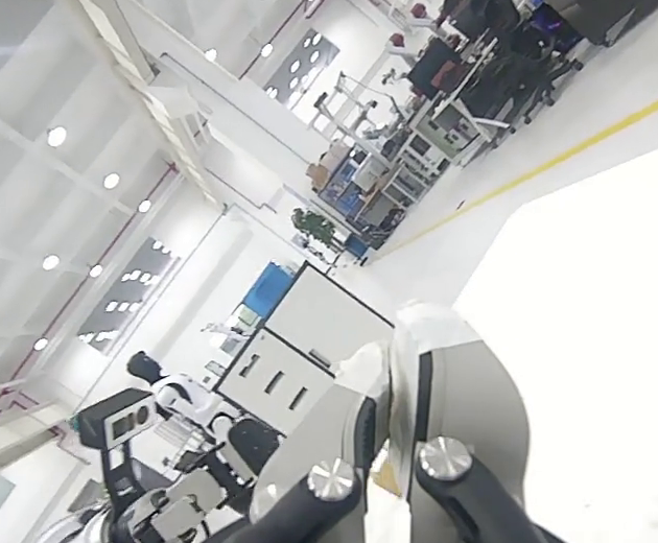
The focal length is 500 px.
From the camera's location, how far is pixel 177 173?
6674mm

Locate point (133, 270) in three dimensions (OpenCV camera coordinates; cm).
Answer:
(-244.8, 0.5, 648.5)

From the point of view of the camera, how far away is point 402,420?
106 millimetres

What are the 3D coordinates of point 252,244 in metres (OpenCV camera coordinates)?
(-0.932, -0.316, 6.429)

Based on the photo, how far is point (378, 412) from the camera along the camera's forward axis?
0.105 metres

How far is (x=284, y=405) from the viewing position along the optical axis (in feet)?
8.590

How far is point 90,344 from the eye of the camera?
246.44 inches

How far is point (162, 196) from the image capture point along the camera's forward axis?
6610 mm

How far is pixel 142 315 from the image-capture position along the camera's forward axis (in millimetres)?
6307

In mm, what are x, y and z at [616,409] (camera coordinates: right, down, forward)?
(186, 88, 300)

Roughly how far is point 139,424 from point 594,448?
37.2 centimetres

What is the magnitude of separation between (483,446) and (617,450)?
0.243 meters

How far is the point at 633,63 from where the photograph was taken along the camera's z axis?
300.6 cm

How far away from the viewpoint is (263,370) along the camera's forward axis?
265.5cm
